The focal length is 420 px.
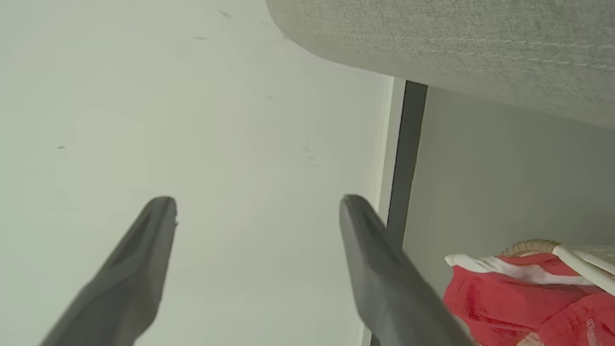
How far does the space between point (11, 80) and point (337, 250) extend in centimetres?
60.4

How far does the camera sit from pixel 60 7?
52.1 cm

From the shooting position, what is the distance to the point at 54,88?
21.65 inches

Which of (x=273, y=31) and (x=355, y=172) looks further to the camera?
(x=355, y=172)

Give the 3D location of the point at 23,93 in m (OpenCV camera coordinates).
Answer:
(-0.397, -0.112, 0.539)

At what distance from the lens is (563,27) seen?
5.62 inches

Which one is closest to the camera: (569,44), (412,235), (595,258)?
(569,44)

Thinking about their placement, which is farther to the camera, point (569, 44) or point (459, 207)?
point (459, 207)

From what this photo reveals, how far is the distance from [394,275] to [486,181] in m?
0.59

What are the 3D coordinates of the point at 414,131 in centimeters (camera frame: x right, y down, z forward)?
(18.6, -7.3, 74.5)

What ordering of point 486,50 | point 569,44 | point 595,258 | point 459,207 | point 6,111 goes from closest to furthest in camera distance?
1. point 569,44
2. point 486,50
3. point 595,258
4. point 6,111
5. point 459,207

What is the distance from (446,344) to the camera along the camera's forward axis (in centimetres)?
6.7

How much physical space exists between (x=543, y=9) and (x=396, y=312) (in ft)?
0.41

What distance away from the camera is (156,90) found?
59.5cm

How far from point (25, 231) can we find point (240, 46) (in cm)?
44.6

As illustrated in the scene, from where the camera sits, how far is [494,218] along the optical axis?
2.004 ft

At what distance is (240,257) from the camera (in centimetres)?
73.7

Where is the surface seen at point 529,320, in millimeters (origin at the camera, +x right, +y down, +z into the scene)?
(215, 143, 401)

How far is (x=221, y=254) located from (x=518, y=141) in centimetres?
50.0

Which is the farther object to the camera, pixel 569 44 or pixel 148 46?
pixel 148 46

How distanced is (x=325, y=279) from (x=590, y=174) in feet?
1.59

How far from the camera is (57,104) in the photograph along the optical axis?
1.829ft

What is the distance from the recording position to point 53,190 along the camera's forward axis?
0.60m
